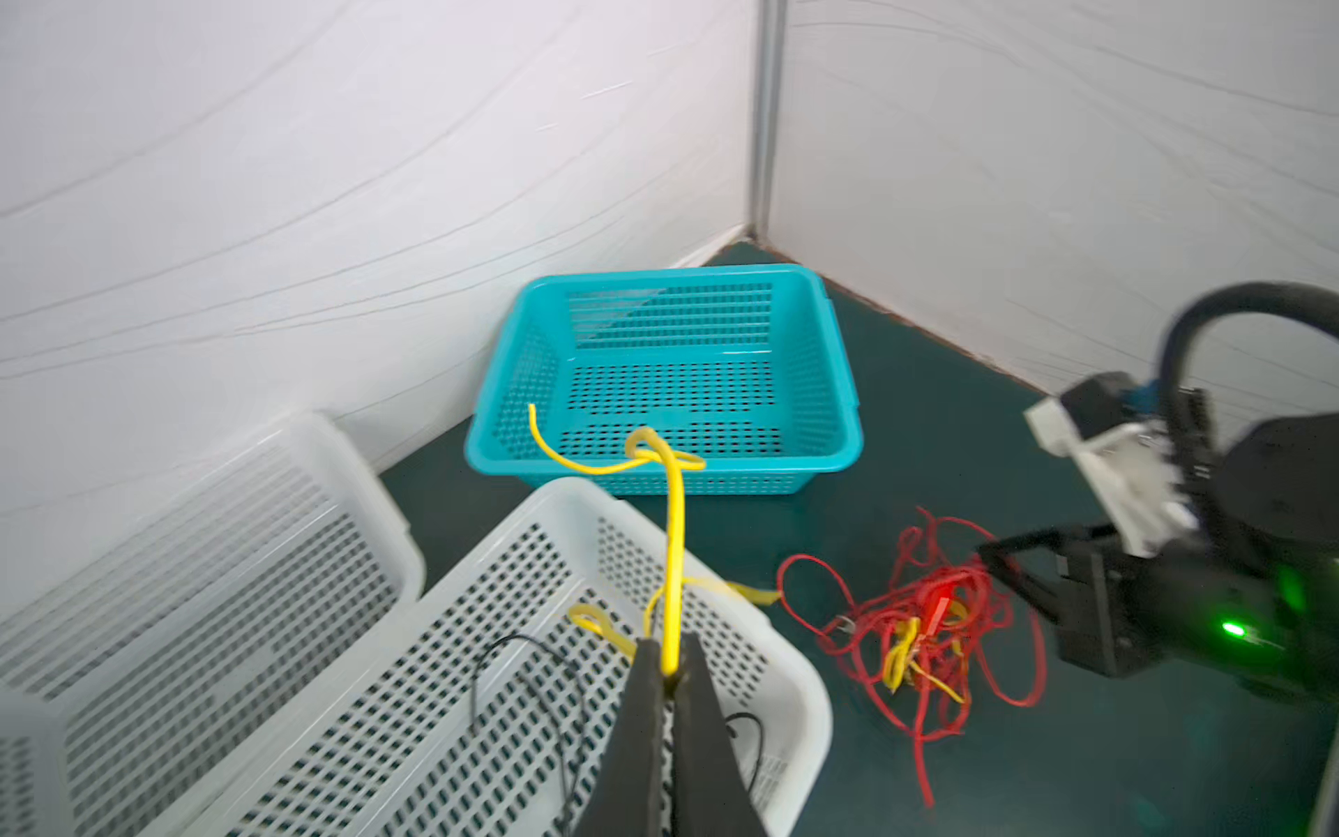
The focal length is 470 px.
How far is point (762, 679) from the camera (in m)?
0.325
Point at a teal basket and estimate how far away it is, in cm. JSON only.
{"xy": [760, 466], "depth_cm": 39.0}
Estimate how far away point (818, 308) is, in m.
0.500
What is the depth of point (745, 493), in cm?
48.0
